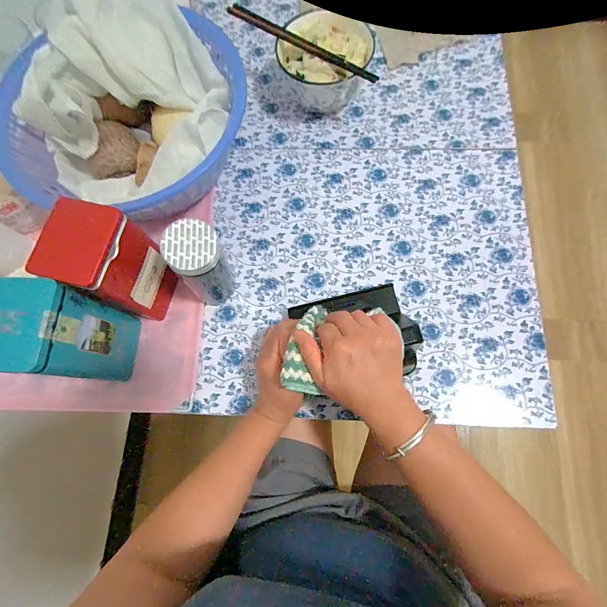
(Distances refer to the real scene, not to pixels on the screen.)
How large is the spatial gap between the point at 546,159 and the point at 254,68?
4.412 feet

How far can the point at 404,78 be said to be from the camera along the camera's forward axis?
52.9cm

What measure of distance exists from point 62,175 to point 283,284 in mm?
342

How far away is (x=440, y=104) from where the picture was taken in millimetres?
509

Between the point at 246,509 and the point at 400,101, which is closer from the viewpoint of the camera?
the point at 246,509

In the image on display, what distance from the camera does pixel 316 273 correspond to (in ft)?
1.414

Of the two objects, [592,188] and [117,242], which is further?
[592,188]

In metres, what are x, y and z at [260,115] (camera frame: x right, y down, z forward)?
(-0.069, -0.301, 0.518)

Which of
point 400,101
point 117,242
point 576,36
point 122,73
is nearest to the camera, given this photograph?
point 117,242

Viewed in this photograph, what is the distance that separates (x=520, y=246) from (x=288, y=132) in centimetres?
38.4

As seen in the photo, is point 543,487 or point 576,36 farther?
point 576,36

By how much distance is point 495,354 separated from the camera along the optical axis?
1.272 feet

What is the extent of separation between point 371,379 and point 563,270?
122.2 centimetres

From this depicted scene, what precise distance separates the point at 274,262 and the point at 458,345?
26.8 cm

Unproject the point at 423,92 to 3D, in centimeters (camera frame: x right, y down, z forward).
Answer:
(19.4, -33.9, 51.9)

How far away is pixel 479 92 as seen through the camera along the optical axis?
51.4 centimetres

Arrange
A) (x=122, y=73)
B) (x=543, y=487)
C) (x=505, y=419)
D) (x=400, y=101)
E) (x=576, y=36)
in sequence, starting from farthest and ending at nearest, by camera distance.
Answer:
1. (x=576, y=36)
2. (x=543, y=487)
3. (x=400, y=101)
4. (x=122, y=73)
5. (x=505, y=419)

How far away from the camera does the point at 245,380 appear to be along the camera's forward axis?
39.2 cm

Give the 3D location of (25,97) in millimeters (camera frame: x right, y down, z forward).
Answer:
(-328, -242, 383)

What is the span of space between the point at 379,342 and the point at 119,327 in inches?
12.14

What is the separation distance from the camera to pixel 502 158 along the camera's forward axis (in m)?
0.476

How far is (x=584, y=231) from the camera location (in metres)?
1.146

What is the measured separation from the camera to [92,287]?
0.957 feet
